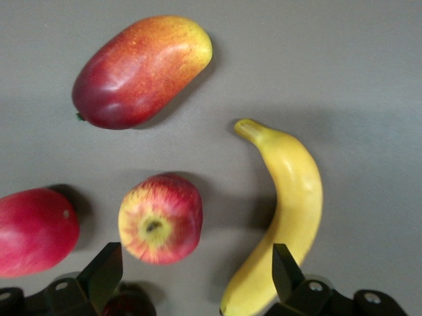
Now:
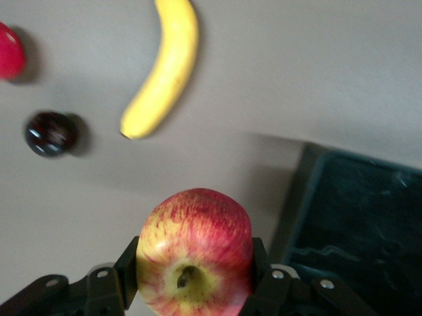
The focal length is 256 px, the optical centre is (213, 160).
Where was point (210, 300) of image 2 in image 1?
moved
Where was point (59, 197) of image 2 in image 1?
out of view
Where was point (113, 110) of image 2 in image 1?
[197, 273]
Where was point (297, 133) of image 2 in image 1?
out of view
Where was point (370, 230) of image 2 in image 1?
out of view
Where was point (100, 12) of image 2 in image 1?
[177, 161]
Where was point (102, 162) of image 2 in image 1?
out of view
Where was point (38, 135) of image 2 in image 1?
out of view
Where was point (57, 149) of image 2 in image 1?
out of view
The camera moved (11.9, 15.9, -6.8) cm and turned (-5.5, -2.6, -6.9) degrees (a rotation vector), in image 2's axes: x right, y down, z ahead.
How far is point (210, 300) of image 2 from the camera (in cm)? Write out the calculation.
Match in image 1: it moved, so can't triangulate
Depth by eye ≈ 12.6 cm
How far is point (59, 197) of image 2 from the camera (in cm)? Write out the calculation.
Match in image 1: out of view, so can't triangulate
Depth by eye ≈ 39.0 cm
